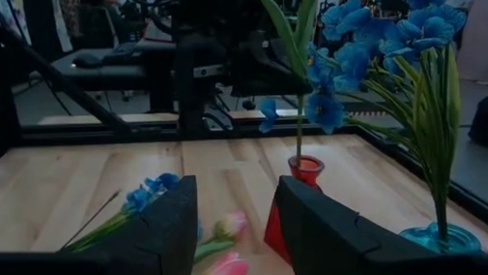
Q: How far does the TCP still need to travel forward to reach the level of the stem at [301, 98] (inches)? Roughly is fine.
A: 8 inches
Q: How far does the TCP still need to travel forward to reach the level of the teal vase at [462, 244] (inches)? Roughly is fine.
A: 4 inches
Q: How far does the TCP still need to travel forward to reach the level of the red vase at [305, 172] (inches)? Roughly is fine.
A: 8 inches
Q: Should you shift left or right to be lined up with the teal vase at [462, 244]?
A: right
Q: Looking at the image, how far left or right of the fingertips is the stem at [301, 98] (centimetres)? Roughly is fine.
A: right 8 centimetres
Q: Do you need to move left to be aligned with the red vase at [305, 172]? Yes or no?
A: no
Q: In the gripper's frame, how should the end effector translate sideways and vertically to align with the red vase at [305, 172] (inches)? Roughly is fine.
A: right 3 inches, down 4 inches
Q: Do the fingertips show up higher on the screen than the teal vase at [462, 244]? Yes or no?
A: yes
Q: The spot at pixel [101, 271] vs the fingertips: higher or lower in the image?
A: lower
